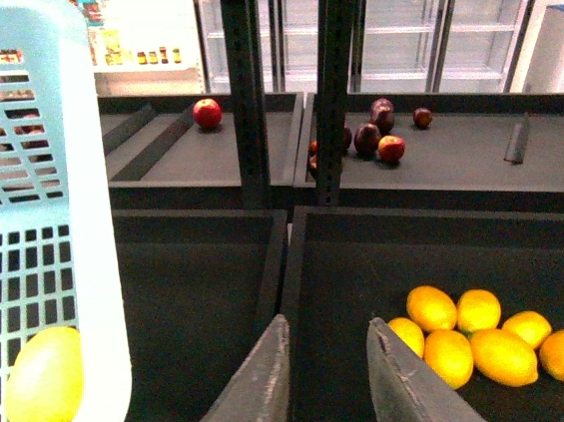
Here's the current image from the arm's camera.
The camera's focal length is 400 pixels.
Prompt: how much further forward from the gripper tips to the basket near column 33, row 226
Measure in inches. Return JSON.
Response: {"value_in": 10}

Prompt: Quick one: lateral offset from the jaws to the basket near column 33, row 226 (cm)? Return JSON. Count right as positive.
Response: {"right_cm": -25}

